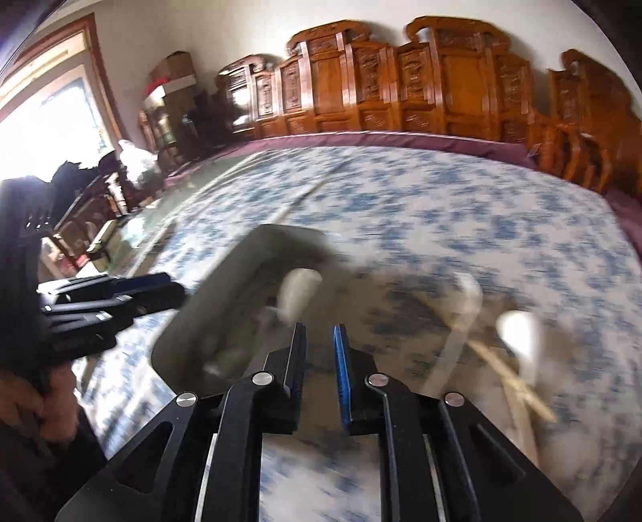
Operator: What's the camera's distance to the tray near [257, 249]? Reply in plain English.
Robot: Around 0.304 m.
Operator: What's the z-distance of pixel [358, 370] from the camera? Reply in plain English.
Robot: Looks like 0.086 m.
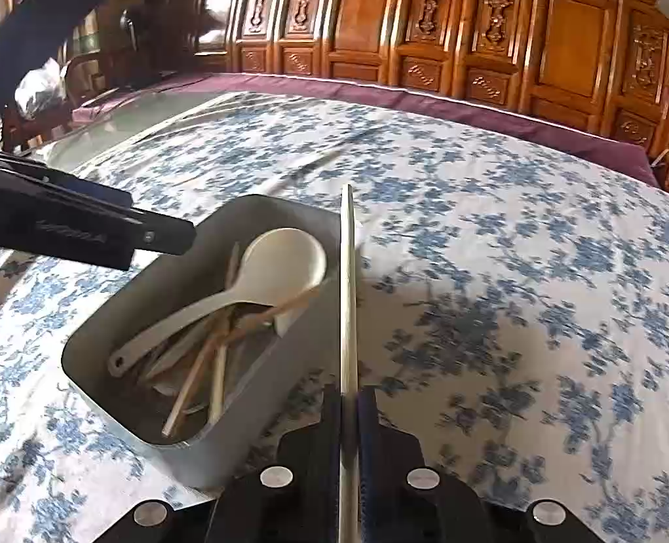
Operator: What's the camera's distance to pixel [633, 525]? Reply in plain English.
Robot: Around 0.155 m.
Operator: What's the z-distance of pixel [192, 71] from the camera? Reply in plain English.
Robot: Looks like 1.645 m.
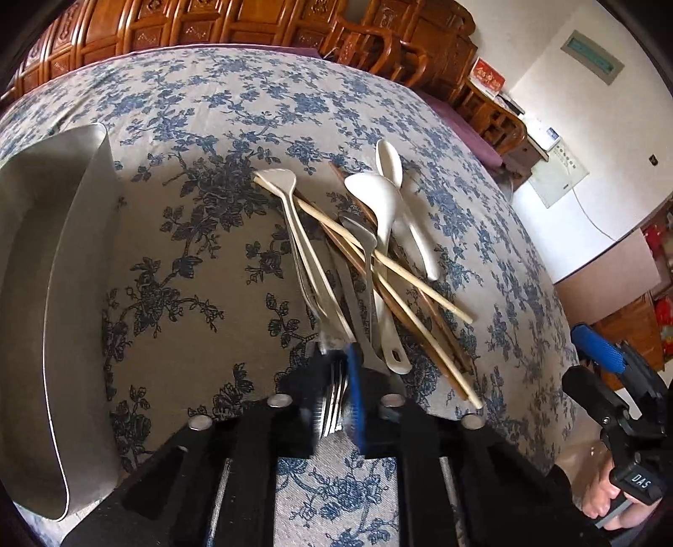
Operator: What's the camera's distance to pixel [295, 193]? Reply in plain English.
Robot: Around 0.178 m.
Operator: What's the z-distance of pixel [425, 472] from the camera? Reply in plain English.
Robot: Looks like 0.049 m.
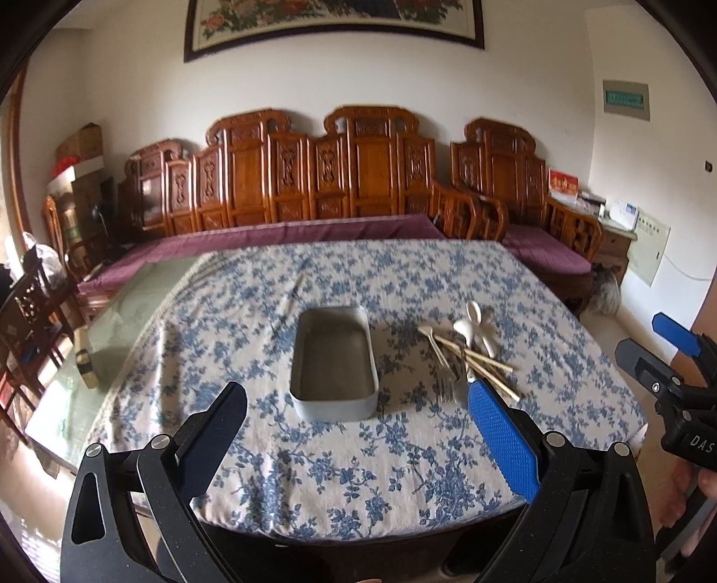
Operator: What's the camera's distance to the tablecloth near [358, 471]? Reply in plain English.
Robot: Around 0.308 m.
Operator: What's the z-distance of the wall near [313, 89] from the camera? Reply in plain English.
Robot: Looks like 1.180 m.
